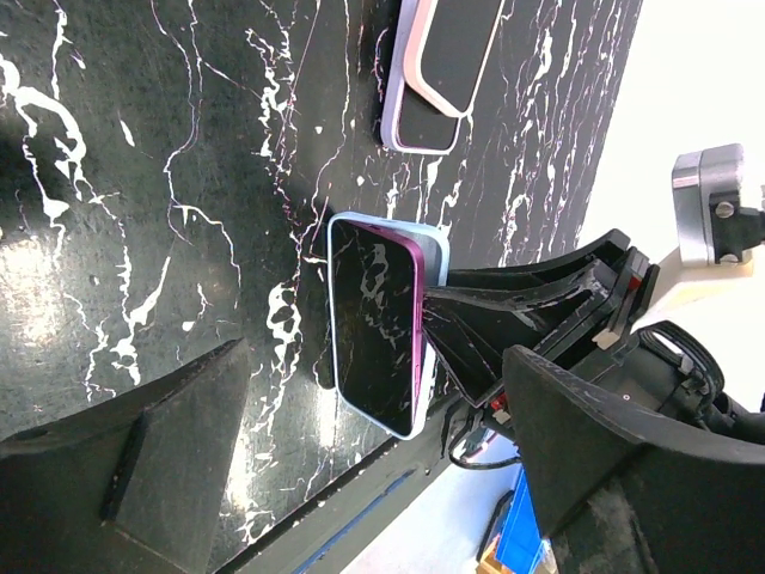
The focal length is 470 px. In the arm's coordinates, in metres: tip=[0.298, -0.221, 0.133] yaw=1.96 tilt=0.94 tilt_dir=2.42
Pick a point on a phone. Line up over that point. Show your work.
Phone: pixel (371, 323)
Spot straight below the gripper: (178, 250)
Error right in the image ≈ 0.093 m
Error up in the image ≈ -0.069 m
Image right, in the arm's axes = (cos(yaw), sin(yaw)) = (cos(1.96), sin(1.96)) = (-0.379, 0.925)
Image up, in the arm's axes = (-sin(yaw), cos(yaw)) = (-0.925, -0.379)
Move = error right * image right + error up * image up = 0.093 * (-0.379, 0.925) + (-0.069) * (-0.925, -0.379) = (0.029, 0.112) m
New position = tip + move = (0.298, -0.221) + (0.029, 0.112) = (0.327, -0.109) m
Distance to move = sqrt(0.029^2 + 0.112^2) = 0.116 m
Lined up before moving (within 0.02 m)? 0.116 >= 0.02, so no
